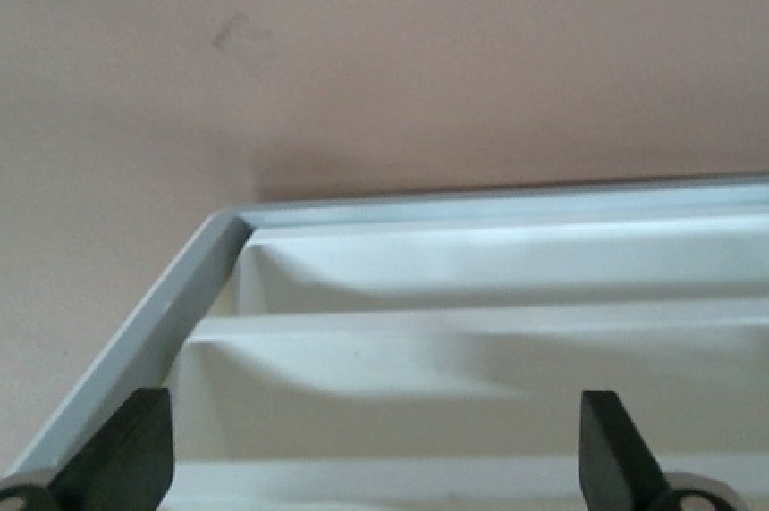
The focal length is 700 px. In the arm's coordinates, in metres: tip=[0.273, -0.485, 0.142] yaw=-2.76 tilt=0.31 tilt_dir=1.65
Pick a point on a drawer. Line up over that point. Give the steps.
Drawer: at (469, 486)
Where the gripper would land: (427, 186)
Gap right in the picture ≈ 0.023 m
Gap up in the picture ≈ -0.010 m
Picture right, in the arm's axes = (cos(yaw), sin(yaw)) = (cos(-2.76), sin(-2.76)) = (-0.928, -0.372)
Picture up, in the arm's axes = (-sin(yaw), cos(yaw)) = (0.372, -0.928)
Move = gap right × picture right + gap up × picture up = 0.023 × (-0.928, -0.372) + (-0.010) × (0.372, -0.928) = (-0.025, 0.001) m
Target = tip + move = (0.273, -0.485) + (-0.025, 0.001) = (0.248, -0.484) m
Distance to move = √((-0.025)² + 0.001²) = 0.025 m
Lined up before the move (within 0.02 m)? 0.025 ≥ 0.02, so no
